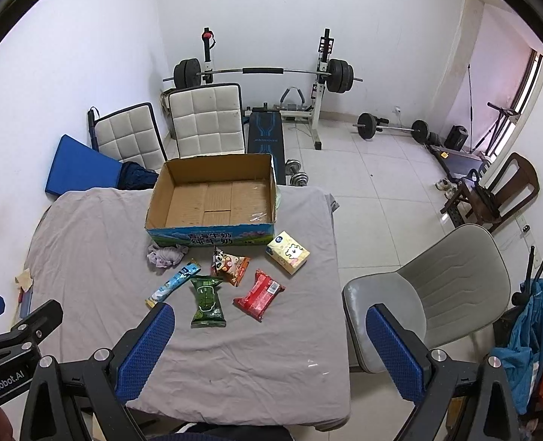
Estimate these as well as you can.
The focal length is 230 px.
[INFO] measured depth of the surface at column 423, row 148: 7.6 ft
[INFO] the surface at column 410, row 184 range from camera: 6.2 ft
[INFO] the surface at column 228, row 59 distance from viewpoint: 5.9 ft
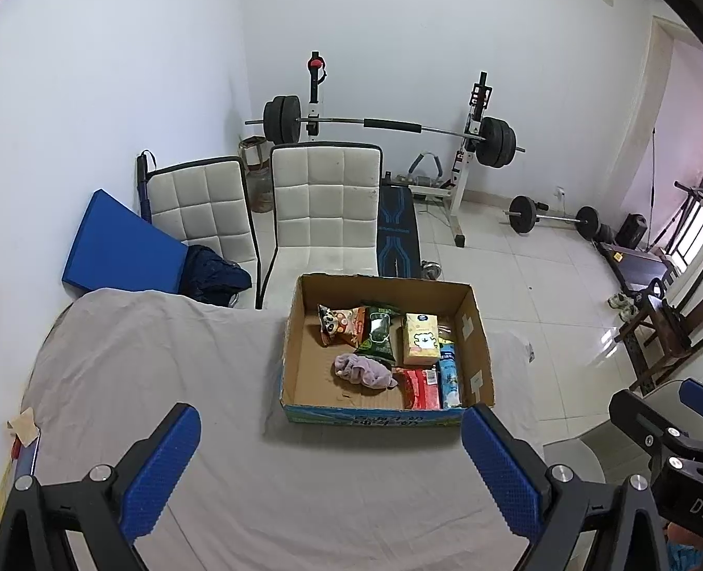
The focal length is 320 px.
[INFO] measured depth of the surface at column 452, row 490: 1.4 ft
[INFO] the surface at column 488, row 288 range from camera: 5.8 ft
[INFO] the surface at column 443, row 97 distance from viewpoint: 6.0 ft
